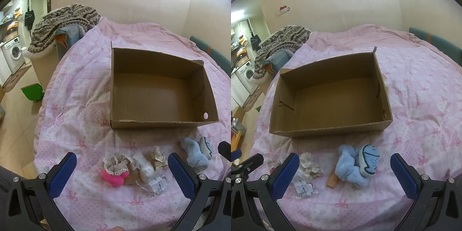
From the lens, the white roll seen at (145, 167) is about 19.4 centimeters away.
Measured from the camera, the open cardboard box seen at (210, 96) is 22.0 centimeters away.
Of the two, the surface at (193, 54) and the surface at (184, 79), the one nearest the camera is the surface at (184, 79).
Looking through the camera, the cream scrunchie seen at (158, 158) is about 19.3 centimeters away.
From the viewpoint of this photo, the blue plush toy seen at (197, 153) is 17.9 centimeters away.
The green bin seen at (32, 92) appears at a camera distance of 85.4 centimeters.
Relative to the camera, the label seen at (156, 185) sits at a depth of 16.7 centimeters.
